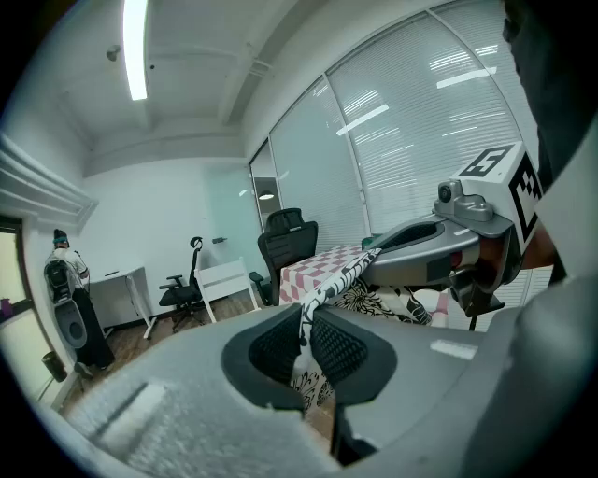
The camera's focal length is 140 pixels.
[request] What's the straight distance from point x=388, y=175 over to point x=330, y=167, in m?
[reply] Roughly 0.50 m
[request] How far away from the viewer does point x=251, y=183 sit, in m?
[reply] Roughly 2.51 m
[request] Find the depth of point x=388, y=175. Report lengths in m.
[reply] Roughly 0.80 m
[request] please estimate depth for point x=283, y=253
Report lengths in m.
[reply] Roughly 1.04 m
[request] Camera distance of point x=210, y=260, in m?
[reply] Roughly 2.07 m
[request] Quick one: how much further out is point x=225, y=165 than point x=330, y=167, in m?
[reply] Roughly 1.09 m
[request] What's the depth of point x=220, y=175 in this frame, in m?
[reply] Roughly 2.17 m
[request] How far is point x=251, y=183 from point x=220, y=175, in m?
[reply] Roughly 0.60 m
